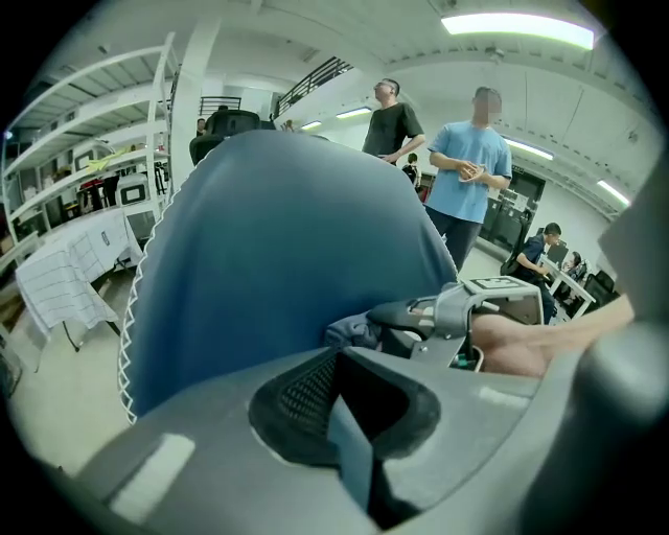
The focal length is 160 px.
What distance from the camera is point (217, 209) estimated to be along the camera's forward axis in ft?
0.297

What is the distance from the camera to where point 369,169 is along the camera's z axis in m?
0.165

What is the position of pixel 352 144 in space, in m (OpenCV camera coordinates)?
(0.404, -3.258, 3.479)

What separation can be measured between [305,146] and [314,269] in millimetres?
114

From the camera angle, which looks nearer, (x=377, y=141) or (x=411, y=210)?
(x=411, y=210)

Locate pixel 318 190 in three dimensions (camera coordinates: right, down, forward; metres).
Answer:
(-0.017, -0.072, 0.135)

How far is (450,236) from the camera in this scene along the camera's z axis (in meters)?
0.903

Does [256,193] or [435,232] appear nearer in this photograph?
[256,193]

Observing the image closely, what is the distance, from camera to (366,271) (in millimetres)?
192

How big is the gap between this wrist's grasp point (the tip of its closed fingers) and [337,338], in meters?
0.074

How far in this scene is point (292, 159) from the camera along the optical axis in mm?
115

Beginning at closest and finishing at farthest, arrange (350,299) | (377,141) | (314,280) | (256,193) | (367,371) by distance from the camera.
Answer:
(367,371), (256,193), (314,280), (350,299), (377,141)

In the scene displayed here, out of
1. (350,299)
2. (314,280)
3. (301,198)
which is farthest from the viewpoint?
(350,299)

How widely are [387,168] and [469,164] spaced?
0.913 m

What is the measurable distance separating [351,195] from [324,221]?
0.140 ft

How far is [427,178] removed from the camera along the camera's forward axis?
8.006 ft

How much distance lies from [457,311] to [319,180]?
16.3 cm

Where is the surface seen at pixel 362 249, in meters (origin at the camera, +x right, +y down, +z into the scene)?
(0.029, -0.024, 0.181)

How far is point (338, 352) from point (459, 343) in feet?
0.290

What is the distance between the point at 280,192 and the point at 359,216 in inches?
3.39

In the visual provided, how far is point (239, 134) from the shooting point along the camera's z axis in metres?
0.089

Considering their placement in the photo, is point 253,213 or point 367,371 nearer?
point 367,371

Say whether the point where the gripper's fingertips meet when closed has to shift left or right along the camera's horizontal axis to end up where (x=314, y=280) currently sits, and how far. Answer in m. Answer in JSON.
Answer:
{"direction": "left", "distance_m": 0.031}

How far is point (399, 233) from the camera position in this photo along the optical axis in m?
0.211

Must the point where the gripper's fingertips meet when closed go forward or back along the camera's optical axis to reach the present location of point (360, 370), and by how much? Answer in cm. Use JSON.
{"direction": "back", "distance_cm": 3.0}

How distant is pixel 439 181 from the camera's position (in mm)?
839

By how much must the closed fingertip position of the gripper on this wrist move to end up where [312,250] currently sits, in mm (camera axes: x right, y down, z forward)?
(-31, -72, 36)
